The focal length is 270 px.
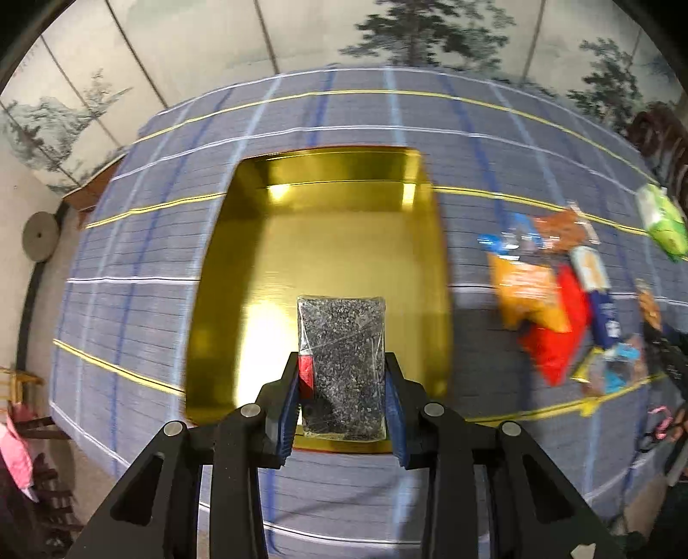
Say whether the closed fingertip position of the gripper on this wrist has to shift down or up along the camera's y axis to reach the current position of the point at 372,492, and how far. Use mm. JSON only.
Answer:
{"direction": "down", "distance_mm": 118}

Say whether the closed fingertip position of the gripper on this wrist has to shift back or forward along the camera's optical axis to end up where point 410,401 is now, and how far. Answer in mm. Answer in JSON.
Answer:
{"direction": "back", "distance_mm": 49}

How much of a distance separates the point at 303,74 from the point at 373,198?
1.197 feet

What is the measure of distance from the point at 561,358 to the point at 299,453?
0.230 m

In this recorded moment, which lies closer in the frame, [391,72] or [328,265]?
[328,265]

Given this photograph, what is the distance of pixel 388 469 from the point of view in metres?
0.165

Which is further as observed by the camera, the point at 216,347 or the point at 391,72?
the point at 391,72

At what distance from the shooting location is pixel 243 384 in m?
0.199

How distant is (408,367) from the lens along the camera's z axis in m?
0.190

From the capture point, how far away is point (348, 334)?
0.341 ft

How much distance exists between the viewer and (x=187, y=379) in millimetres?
155

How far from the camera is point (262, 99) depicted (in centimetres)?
34.9

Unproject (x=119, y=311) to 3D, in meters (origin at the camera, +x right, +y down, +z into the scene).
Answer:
(-0.269, 0.023, 0.235)

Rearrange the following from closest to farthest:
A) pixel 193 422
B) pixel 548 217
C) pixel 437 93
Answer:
pixel 193 422 < pixel 548 217 < pixel 437 93

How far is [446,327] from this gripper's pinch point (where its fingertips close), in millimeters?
69

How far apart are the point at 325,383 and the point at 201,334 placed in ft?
0.412

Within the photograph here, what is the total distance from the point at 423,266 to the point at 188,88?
114.1 cm

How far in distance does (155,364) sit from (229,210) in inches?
6.65

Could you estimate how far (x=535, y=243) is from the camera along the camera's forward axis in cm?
20.1

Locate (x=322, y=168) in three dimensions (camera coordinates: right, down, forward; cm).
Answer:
(-2.0, -12.0, 23.6)

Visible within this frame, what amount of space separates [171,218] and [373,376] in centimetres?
30.9

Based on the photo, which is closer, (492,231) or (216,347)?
(216,347)

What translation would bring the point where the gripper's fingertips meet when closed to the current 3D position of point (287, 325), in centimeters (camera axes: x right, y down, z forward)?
(-4.5, -0.8, 8.1)

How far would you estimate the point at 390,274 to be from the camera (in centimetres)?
21.8

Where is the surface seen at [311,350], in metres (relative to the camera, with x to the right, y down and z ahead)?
(-0.013, 0.023, 0.104)

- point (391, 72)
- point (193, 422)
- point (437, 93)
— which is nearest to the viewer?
point (193, 422)

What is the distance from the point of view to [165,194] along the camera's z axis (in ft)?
0.953
